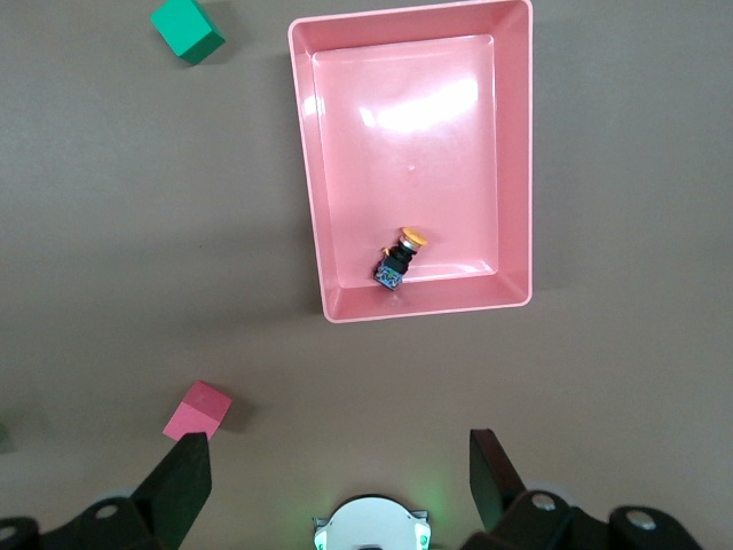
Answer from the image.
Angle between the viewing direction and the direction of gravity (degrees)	16
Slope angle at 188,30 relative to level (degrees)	3
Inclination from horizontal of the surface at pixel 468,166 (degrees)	1
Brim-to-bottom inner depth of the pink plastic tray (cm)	9.1
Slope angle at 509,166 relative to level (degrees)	85
